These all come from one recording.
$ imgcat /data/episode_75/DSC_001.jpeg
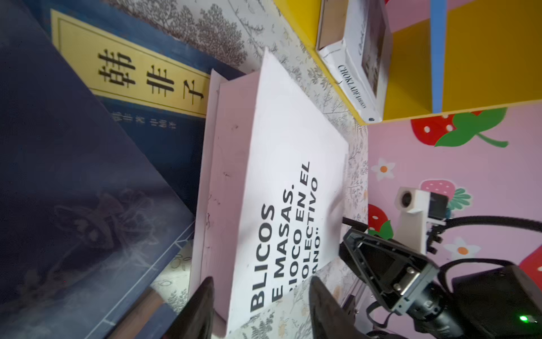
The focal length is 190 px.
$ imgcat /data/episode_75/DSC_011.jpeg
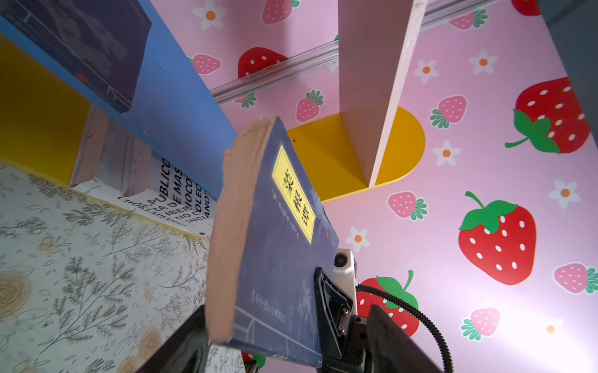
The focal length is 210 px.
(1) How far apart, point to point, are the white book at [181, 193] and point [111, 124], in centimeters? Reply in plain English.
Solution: My estimate is 12.0 cm.
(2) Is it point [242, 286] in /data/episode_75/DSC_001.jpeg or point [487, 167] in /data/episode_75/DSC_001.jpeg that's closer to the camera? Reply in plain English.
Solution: Point [242, 286] in /data/episode_75/DSC_001.jpeg, I think.
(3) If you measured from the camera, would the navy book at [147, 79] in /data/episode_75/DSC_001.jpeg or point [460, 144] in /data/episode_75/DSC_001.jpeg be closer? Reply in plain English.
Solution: The navy book at [147, 79] in /data/episode_75/DSC_001.jpeg, it seems.
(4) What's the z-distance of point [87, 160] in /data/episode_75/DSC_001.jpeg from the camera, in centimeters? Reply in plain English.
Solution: It's roughly 9.4 cm from the lens.
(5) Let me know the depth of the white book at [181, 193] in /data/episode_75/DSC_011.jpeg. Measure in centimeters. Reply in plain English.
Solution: Depth: 32.1 cm.
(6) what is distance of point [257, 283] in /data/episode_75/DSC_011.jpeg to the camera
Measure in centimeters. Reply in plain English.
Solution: Roughly 9.9 cm.
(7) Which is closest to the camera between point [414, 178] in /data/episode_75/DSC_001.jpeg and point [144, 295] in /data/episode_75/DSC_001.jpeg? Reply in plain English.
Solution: The closer one is point [144, 295] in /data/episode_75/DSC_001.jpeg.
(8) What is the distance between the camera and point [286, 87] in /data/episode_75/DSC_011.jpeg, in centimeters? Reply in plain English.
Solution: Maybe 60.8 cm.
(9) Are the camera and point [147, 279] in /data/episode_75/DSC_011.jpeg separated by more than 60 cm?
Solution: no
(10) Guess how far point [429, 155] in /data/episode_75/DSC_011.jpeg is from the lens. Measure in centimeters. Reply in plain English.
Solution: I'd estimate 53.8 cm.
